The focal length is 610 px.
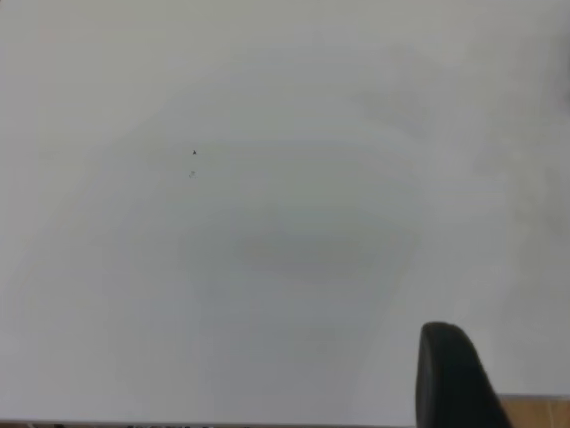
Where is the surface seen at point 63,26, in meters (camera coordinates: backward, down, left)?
(-0.640, -0.191, 0.225)

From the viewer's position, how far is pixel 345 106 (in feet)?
1.92

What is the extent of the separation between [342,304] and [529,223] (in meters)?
0.18

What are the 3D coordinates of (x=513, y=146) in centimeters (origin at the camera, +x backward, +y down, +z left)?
(-55.8, -6.2, -20.8)

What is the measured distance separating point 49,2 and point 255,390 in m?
0.46

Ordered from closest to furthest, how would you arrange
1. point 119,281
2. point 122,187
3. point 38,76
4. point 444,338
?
point 444,338 → point 119,281 → point 122,187 → point 38,76

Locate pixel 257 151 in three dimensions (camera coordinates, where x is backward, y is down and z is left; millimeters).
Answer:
(-565, -58, 25)

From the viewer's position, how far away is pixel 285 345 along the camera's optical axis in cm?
48.2

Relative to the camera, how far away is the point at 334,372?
0.47m

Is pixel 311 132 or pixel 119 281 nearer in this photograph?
pixel 119 281

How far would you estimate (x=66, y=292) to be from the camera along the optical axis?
50.9 cm

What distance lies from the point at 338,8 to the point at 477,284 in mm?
322

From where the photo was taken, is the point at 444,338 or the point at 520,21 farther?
the point at 520,21

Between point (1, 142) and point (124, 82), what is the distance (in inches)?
4.92

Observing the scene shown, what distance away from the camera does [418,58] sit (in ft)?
1.99

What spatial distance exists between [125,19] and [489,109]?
1.231ft

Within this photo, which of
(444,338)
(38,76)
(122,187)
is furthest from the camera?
(38,76)

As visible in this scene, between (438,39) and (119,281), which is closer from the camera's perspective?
(119,281)

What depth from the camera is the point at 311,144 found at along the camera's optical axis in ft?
1.86

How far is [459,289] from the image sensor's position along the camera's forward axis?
498mm

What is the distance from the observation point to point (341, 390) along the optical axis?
465mm

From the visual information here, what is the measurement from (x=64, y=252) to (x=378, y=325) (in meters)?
0.27

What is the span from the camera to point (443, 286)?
49.9 centimetres
